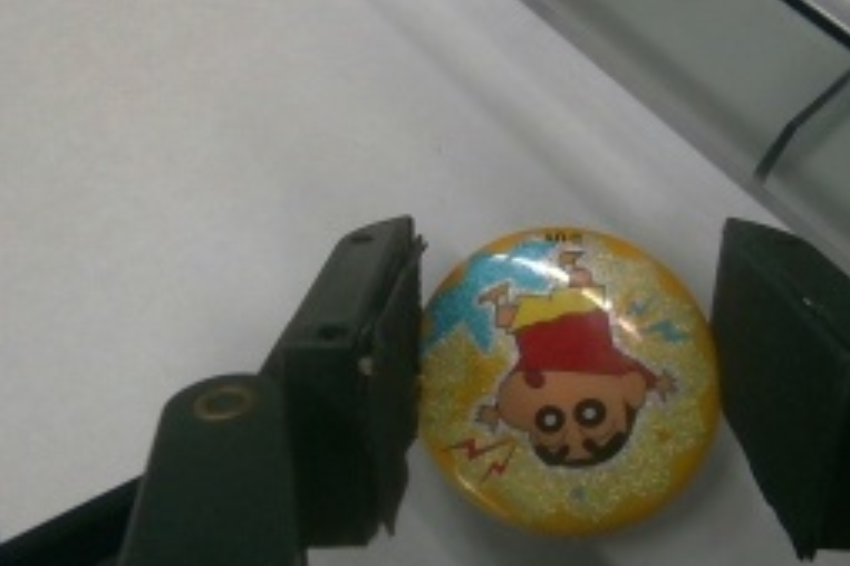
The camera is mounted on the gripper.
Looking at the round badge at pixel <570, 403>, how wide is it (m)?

About 0.035 meters

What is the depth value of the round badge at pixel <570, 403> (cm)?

About 8.5 centimeters

